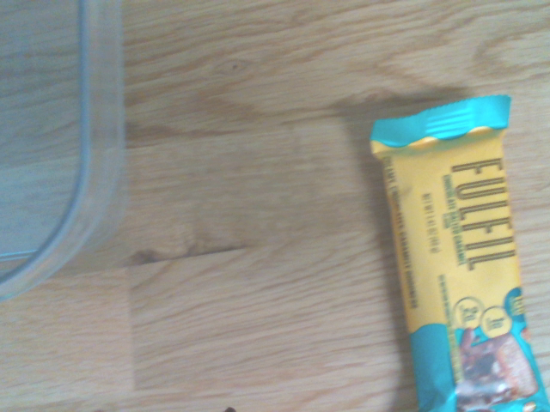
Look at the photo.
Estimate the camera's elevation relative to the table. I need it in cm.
22.6 cm
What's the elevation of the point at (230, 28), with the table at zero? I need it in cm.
0.0 cm
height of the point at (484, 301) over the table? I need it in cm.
2.1 cm
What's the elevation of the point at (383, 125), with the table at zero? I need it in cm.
1.5 cm
